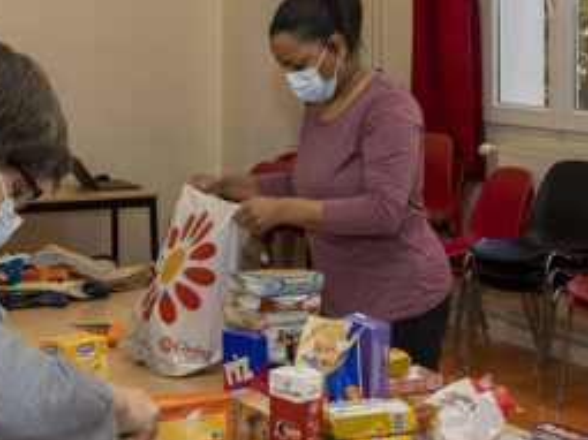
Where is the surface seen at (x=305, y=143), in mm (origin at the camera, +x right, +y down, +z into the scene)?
(31, -190, 3509)

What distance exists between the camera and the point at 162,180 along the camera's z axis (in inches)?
288

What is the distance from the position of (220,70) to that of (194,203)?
4232mm

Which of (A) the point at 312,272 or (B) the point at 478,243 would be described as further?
(B) the point at 478,243

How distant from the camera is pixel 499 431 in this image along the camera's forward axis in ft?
7.64

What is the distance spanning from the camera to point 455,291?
6803 millimetres

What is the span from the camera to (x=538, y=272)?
556 centimetres

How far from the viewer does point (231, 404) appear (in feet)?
7.92

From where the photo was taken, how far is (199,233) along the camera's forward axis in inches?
124

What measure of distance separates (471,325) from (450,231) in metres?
0.78

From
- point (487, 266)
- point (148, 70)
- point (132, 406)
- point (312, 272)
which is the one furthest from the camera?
point (148, 70)

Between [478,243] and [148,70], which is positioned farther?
[148,70]

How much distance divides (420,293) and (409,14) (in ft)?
13.4

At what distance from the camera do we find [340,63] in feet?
11.0

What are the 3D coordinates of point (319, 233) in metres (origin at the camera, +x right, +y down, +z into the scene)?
(0.06, 0.03, 3.31)

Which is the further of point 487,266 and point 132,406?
point 487,266

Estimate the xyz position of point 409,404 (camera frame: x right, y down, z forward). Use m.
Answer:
(0.20, 0.33, 2.42)

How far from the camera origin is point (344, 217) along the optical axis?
3.19 metres

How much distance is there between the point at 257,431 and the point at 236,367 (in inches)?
16.0

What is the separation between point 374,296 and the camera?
327 cm

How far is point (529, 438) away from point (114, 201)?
13.3ft

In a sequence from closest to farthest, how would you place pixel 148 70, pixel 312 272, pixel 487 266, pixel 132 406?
pixel 132 406 → pixel 312 272 → pixel 487 266 → pixel 148 70

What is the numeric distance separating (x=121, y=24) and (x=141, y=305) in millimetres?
4101
